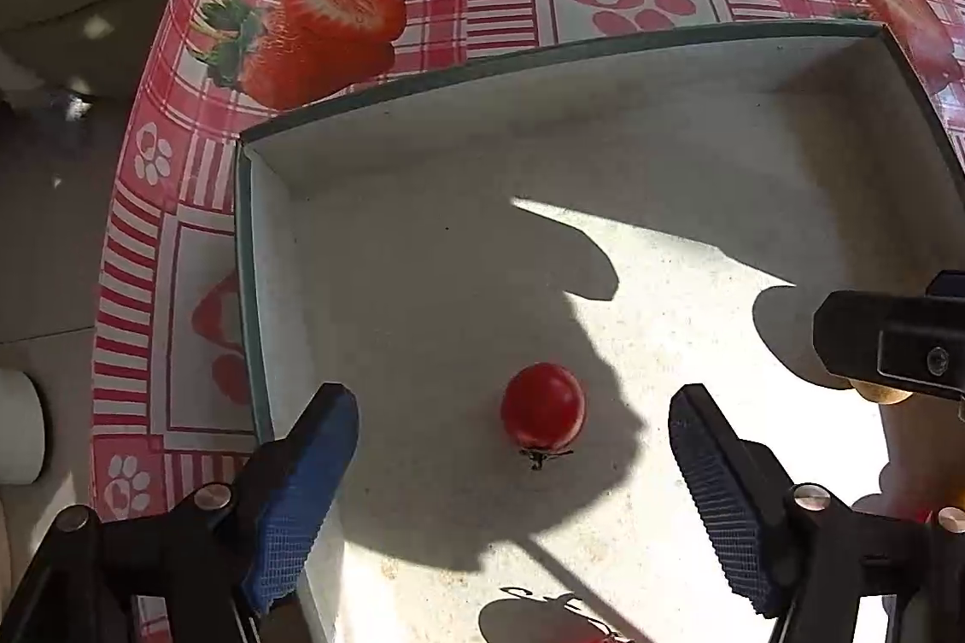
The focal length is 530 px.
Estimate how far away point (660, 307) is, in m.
0.147
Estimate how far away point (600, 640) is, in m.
0.114
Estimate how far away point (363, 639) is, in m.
0.122
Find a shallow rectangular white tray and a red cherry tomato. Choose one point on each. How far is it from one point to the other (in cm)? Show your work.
Shallow rectangular white tray: pixel (646, 213), depth: about 15.5 cm
Red cherry tomato: pixel (542, 402), depth: about 12.3 cm
Offset in the image plane: about 5.8 cm
Depth offset = 15.5 - 12.3 = 3.2 cm
Total distance = sqrt(offset in the image plane^2 + depth offset^2) = sqrt(5.8^2 + 3.2^2) = 6.6 cm
